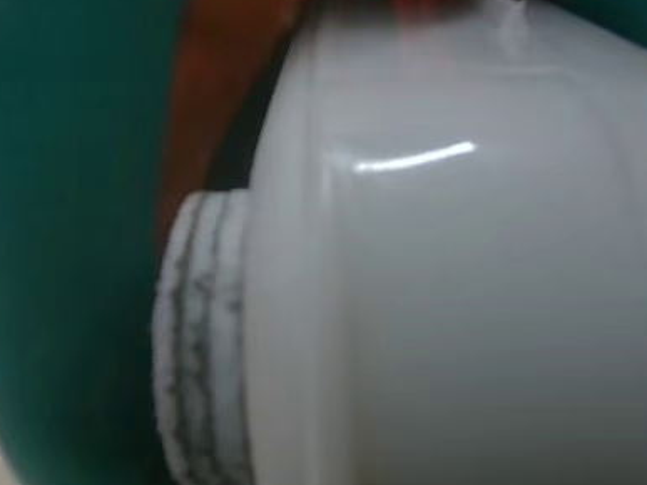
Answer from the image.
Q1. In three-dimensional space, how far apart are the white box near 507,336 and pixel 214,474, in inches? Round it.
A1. around 1 in

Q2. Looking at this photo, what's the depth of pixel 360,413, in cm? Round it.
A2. around 5 cm

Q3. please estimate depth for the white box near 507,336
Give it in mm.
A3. around 50 mm

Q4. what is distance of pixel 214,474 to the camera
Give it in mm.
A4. around 58 mm

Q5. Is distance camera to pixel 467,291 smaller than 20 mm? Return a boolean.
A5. false

